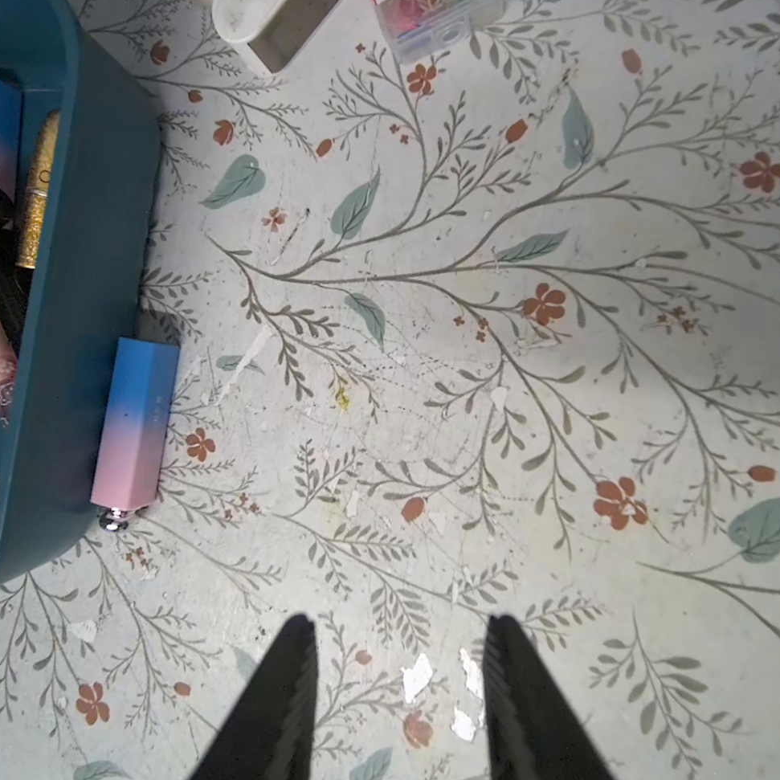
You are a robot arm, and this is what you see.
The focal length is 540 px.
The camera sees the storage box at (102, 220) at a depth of 22.0 cm.
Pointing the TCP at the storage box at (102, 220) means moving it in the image up.
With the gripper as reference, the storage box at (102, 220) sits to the left.
